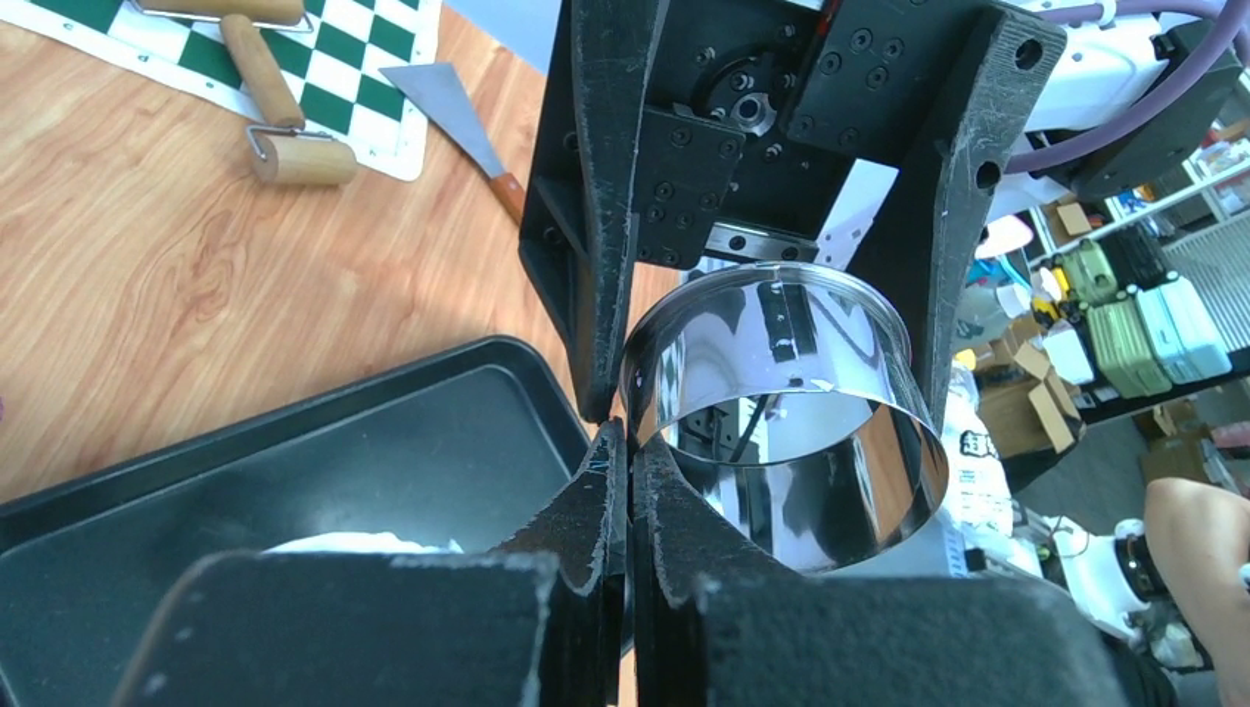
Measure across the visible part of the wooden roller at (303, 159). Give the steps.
Real size ~ 6.4 cm
Edge pixels: (254, 158), (355, 162)
Size in the image = sqrt((355 - 254)**2 + (162 - 158)**2) = 101 px
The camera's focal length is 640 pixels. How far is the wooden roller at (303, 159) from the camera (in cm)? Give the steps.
Distance from the camera = focal length * real size / size in the image = 640 * 6.4 / 101 = 40.6 cm
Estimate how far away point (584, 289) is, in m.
0.166
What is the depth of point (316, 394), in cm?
39.5
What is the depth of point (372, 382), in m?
0.395
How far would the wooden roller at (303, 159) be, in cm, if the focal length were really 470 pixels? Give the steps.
Distance from the camera = focal length * real size / size in the image = 470 * 6.4 / 101 = 29.8 cm
